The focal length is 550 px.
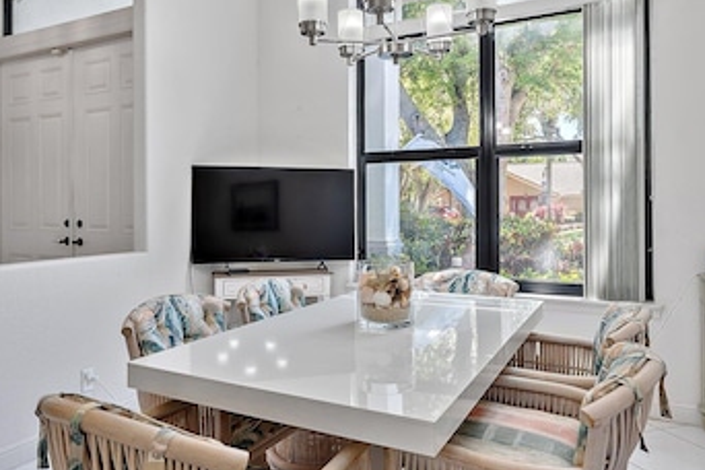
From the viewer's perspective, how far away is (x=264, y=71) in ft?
14.2

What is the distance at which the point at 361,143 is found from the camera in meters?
4.19

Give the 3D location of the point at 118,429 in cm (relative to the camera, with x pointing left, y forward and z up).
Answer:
(40, 93, -33)

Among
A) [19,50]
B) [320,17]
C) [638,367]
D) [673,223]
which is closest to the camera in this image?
[638,367]

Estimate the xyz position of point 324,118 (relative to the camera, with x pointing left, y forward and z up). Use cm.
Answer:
(22, 411, 87)

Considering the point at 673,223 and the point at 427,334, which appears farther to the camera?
the point at 673,223

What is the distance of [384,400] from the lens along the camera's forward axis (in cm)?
126

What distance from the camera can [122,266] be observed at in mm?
3146

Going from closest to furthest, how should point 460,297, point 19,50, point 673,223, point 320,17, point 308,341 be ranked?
point 308,341
point 320,17
point 460,297
point 673,223
point 19,50

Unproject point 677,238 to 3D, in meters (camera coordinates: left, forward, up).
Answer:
(-1.81, 3.19, -0.01)

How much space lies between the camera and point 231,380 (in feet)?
4.56

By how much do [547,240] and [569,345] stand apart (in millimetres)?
1364

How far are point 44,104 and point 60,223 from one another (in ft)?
2.87

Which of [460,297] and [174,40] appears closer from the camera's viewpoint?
[460,297]

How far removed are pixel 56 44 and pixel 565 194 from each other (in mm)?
3564

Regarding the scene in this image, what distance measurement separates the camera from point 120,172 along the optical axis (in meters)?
3.55

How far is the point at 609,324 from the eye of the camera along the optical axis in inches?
76.1

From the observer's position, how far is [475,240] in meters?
3.85

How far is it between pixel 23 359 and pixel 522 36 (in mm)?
3466

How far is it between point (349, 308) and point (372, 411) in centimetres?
125

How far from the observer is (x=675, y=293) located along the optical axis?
10.5 feet

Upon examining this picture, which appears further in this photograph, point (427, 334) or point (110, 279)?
point (110, 279)

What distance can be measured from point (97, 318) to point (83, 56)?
1.86m
